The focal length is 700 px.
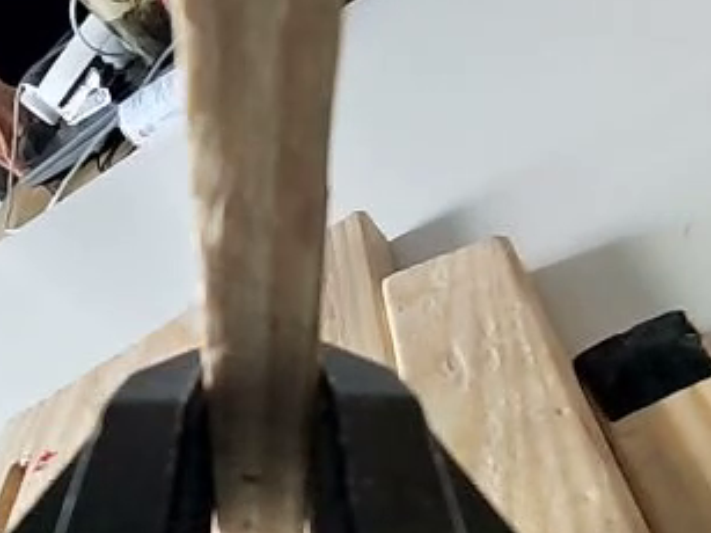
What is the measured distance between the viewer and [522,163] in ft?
0.796

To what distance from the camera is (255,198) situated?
0.067 m

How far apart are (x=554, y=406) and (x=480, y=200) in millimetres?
109

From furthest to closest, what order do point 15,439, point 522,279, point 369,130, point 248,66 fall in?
point 369,130, point 15,439, point 522,279, point 248,66

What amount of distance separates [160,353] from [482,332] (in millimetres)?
121

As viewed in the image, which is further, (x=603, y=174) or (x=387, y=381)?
(x=603, y=174)

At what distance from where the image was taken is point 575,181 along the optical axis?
0.726 ft

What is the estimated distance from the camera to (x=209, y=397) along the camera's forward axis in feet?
0.263

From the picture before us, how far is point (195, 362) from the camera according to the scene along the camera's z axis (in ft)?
0.288

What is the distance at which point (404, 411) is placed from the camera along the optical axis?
0.262ft

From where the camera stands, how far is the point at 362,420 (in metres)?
0.078

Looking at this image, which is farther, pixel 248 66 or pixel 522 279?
pixel 522 279

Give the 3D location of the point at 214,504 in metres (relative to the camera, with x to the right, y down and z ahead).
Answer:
(-0.018, 0.031, 0.088)

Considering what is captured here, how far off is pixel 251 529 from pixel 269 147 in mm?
53

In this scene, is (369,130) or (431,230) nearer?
(431,230)

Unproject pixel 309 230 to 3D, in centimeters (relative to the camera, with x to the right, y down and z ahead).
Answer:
(-0.5, -0.4, 7.0)

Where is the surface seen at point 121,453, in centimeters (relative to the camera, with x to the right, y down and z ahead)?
(-2.5, 2.0, 7.1)

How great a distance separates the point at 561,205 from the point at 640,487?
103mm

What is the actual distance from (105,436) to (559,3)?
28.0 cm

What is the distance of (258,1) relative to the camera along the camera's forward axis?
0.188ft

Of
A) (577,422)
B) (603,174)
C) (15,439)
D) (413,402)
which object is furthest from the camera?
(15,439)

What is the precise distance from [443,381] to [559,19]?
0.612 ft

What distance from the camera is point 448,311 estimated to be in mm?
178
